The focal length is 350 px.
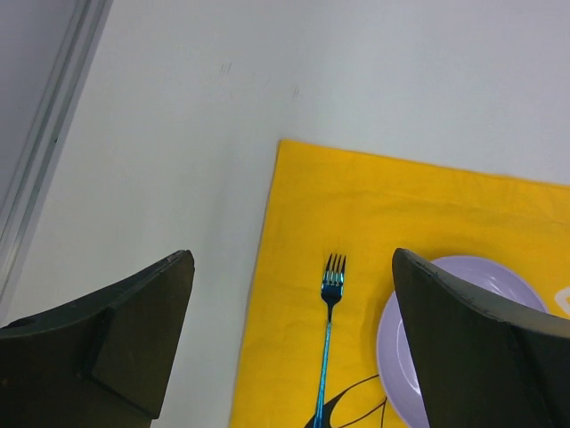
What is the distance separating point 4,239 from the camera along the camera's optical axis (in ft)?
1.29

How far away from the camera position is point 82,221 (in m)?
0.40

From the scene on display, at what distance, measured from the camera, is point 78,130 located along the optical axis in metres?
0.42

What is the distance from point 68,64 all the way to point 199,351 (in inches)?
15.26

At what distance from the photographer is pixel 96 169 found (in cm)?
40.7

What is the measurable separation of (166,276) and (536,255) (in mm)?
443

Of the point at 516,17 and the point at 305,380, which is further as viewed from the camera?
the point at 516,17

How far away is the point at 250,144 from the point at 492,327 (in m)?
0.37

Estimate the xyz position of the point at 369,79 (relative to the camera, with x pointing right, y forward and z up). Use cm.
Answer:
(10.2, 44.2, 17.2)

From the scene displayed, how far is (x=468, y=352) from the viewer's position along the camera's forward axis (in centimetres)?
8.5

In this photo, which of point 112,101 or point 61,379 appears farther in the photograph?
point 112,101

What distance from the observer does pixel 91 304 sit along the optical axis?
0.291ft

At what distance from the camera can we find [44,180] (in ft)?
1.33

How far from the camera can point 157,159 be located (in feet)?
1.35

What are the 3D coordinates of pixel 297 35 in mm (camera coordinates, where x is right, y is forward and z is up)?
(10, 449, 233)

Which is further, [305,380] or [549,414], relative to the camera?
[305,380]

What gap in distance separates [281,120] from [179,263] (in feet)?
1.06

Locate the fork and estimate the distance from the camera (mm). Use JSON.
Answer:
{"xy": [328, 330], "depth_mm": 382}
